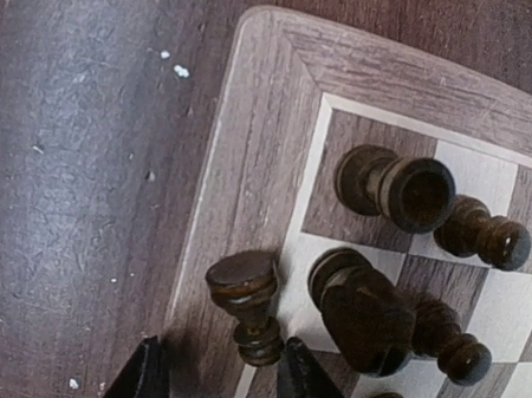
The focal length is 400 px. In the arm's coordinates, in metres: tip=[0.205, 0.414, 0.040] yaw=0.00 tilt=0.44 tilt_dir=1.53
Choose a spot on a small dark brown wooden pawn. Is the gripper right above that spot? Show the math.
Small dark brown wooden pawn: at (241, 280)
Where the gripper would land: (221, 352)
Gap right in the image ≈ 0.004 m
Gap up in the image ≈ 0.024 m
Image right, in the arm's axes = (cos(yaw), sin(yaw)) = (cos(0.00), sin(0.00)) = (1.000, 0.000)
Image up, in the arm's axes = (-sin(yaw), cos(yaw)) = (0.000, 1.000)
Move = gap right * image right + gap up * image up = 0.004 * (1.000, 0.000) + 0.024 * (0.000, 1.000) = (0.004, 0.024) m
Target = tip + move = (0.205, 0.414) + (0.004, 0.024) = (0.209, 0.438) m
Length of the move = sqrt(0.004^2 + 0.024^2) = 0.024 m
Lined up (within 0.02 m)? 0.024 >= 0.02, so no
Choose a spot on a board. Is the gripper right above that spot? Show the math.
Board: at (316, 87)
Where the gripper would land: (221, 352)
Gap right in the image ≈ 0.023 m
Gap up in the image ≈ 0.066 m
Image right, in the arm's axes = (cos(yaw), sin(yaw)) = (cos(0.00), sin(0.00)) = (1.000, 0.000)
Image up, in the arm's axes = (-sin(yaw), cos(yaw)) = (0.000, 1.000)
Move = gap right * image right + gap up * image up = 0.023 * (1.000, 0.000) + 0.066 * (0.000, 1.000) = (0.023, 0.066) m
Target = tip + move = (0.205, 0.414) + (0.023, 0.066) = (0.228, 0.480) m
Length of the move = sqrt(0.023^2 + 0.066^2) = 0.070 m
Lined up (within 0.02 m)? 0.070 >= 0.02, so no
